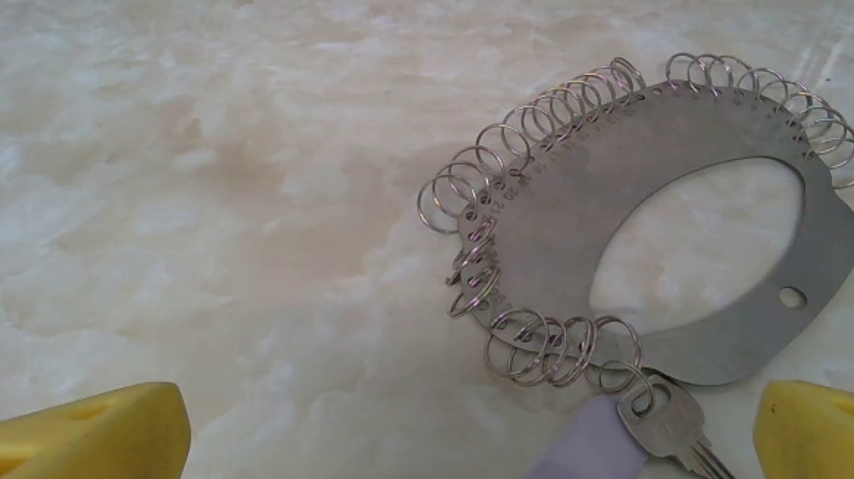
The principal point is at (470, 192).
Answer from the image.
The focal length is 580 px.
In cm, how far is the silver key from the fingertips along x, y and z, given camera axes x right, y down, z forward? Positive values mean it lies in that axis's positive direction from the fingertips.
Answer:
[5.7, 3.4, 7.4]
